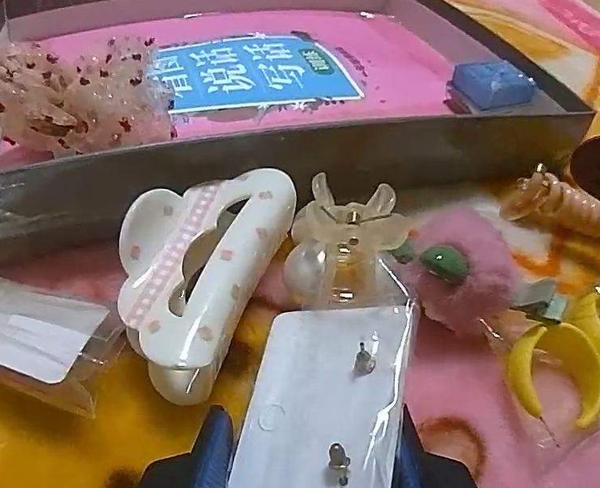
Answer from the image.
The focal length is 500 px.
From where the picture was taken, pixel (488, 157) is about 0.213 metres away.
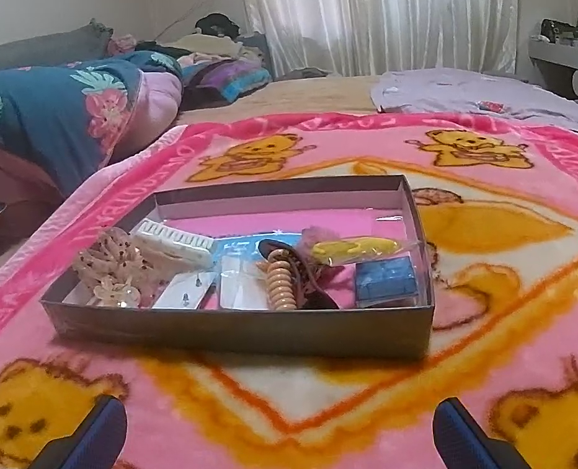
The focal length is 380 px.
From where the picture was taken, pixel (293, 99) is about 1.232 metres away.
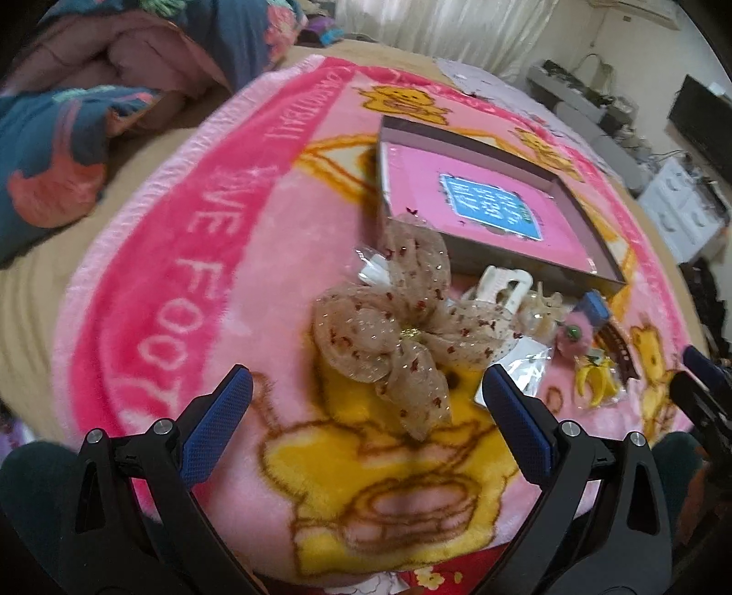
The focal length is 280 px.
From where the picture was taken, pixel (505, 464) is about 0.142 metres away.
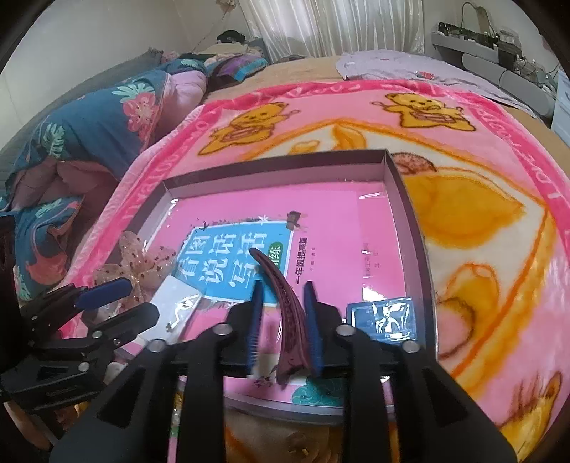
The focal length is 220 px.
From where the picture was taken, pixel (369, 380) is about 0.050 metres away.
